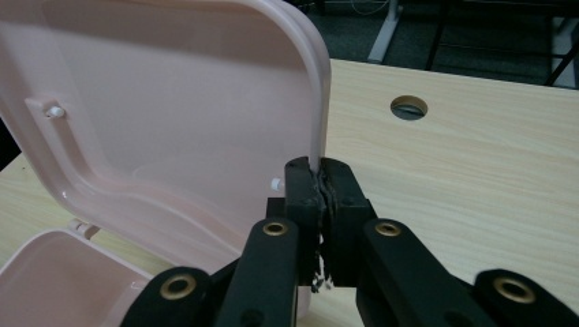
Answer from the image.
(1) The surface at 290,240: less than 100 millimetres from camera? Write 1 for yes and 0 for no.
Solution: 1
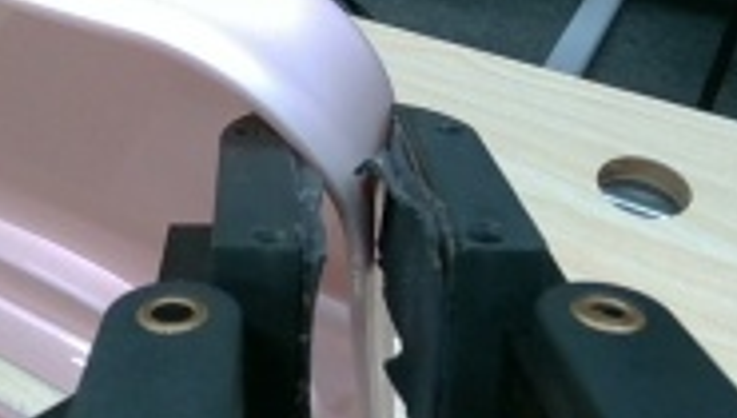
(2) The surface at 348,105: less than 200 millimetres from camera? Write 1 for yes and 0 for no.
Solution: 1
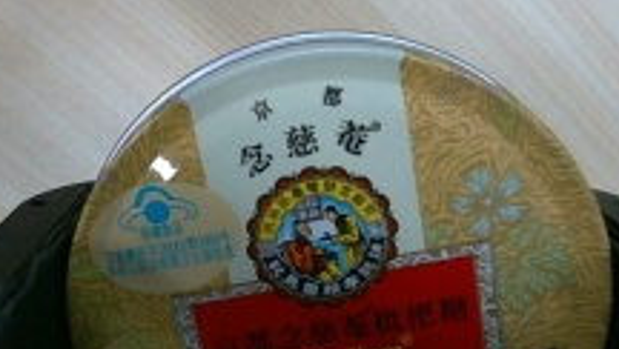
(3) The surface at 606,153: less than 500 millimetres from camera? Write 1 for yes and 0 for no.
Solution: 1
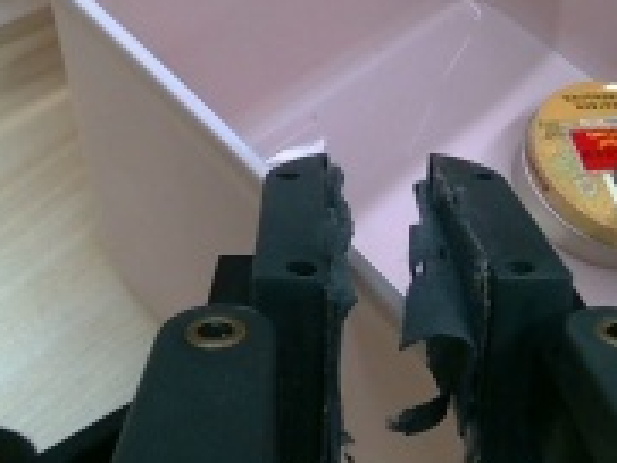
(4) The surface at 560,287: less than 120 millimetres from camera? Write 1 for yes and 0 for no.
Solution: 1
